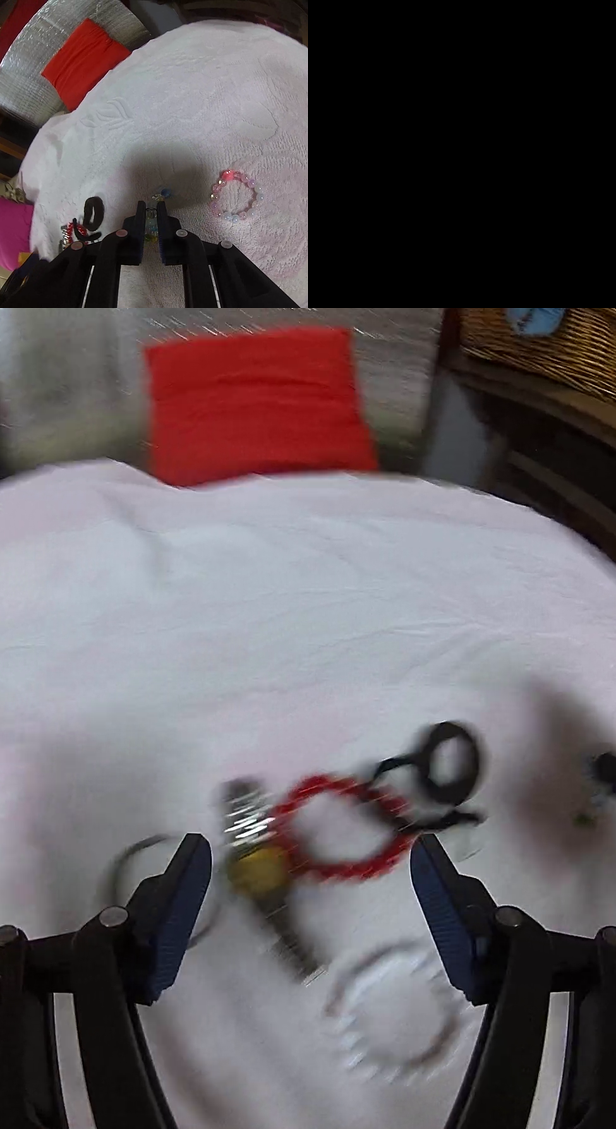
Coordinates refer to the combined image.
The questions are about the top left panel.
* **the surface at (37, 138) camera depth:** 508mm
* **the surface at (145, 80) camera depth:** 262mm
* **the surface at (205, 201) camera depth:** 119mm
